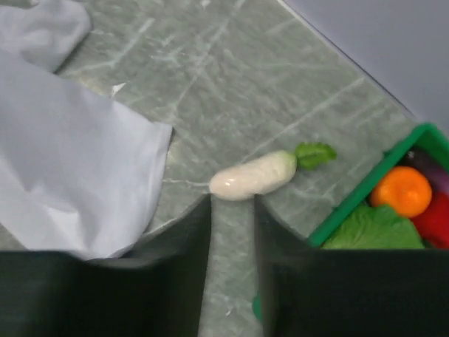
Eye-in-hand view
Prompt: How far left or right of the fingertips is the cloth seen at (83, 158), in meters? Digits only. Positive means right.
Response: -0.221

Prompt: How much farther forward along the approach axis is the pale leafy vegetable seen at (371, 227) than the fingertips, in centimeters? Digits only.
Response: 9.2

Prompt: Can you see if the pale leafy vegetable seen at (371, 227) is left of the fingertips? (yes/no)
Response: No

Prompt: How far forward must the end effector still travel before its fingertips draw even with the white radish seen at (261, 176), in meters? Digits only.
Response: 0.155

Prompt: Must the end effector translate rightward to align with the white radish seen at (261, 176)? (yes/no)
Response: Yes

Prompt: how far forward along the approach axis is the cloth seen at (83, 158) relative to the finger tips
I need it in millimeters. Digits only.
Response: 184

